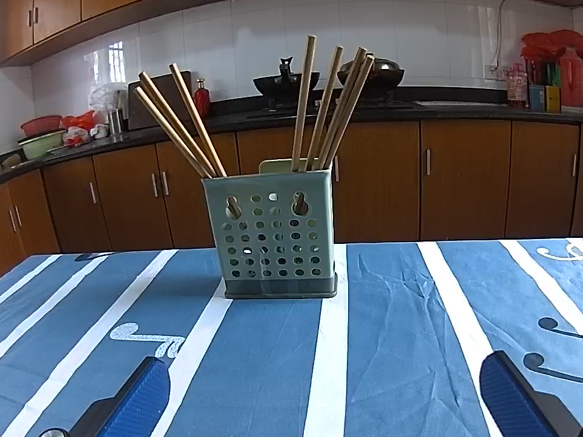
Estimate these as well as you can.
### how wide is the perforated green holder, more than 0.2m?
nope

### The chopstick seen end-on located at (149,104) — depth?
0.305m

